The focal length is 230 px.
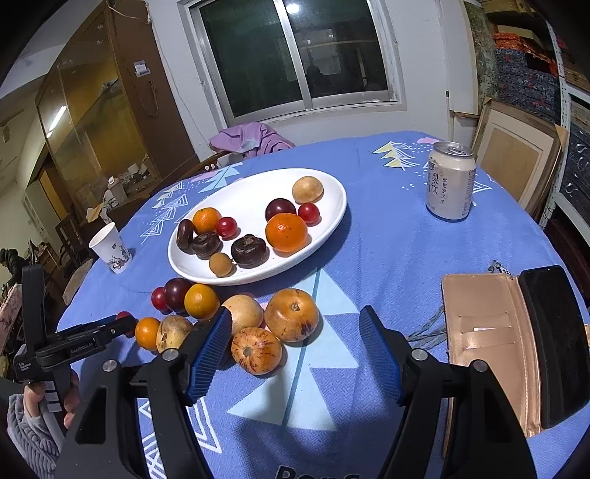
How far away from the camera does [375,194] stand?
320 mm

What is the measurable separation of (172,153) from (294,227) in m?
1.30

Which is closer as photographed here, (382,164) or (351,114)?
(382,164)

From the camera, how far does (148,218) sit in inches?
19.82

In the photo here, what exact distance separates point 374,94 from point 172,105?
4.138ft

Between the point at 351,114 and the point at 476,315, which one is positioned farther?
the point at 351,114

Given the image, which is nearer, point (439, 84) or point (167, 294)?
point (167, 294)

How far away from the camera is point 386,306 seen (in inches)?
7.31

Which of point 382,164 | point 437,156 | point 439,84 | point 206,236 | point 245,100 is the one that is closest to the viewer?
point 437,156

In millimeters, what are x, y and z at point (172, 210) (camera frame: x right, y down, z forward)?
(-298, -99, 484)

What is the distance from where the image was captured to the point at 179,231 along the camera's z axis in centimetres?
28.4

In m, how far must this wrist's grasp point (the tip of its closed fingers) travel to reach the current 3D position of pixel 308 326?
0.05

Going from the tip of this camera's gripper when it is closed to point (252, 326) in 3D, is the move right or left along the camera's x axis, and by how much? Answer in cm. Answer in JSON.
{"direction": "left", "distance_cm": 3.9}

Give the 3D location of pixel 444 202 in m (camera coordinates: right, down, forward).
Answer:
(0.180, -0.060, 0.230)

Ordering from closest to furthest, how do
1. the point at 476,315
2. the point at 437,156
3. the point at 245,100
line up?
the point at 476,315 < the point at 437,156 < the point at 245,100

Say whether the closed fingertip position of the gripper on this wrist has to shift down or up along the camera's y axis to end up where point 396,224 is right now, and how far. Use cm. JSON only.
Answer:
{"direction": "up", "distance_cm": 6.9}

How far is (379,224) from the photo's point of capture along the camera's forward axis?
0.27 meters

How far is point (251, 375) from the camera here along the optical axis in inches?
6.67

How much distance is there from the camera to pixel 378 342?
0.09 m

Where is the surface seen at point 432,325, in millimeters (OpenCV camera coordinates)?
(114, 62, 159)

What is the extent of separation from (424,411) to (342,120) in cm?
138.6

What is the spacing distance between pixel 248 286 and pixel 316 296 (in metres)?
0.08

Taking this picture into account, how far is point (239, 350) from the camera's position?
0.16 m

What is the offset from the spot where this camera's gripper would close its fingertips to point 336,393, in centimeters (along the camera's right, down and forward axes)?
(2.8, 6.8, 1.3)

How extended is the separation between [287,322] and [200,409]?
11.4 centimetres

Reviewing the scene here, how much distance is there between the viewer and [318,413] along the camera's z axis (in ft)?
0.44

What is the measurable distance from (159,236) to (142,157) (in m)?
1.26
